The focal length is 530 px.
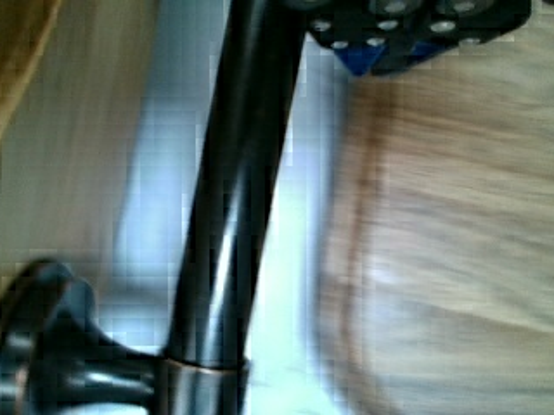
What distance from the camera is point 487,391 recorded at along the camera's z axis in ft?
0.684

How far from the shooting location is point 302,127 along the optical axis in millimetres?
218

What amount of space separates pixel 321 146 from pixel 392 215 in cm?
3.9

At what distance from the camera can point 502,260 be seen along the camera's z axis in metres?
0.208

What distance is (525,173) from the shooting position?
0.209 metres

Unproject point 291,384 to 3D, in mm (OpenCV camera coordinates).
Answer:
(6, 71, 215)

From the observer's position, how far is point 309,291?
214 mm

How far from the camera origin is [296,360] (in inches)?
8.46

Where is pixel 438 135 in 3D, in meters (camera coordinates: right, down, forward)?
(0.064, -0.028, 0.211)

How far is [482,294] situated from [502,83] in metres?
0.082

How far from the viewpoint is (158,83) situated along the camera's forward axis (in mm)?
220

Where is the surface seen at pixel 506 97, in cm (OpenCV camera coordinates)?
(8.9, -4.3, 21.0)

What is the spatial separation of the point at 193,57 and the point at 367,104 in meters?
0.074

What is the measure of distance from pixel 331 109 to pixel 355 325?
3.42 inches

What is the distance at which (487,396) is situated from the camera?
208 millimetres

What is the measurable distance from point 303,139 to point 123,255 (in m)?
0.087

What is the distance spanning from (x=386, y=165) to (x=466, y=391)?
93mm

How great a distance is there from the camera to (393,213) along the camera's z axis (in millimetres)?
212
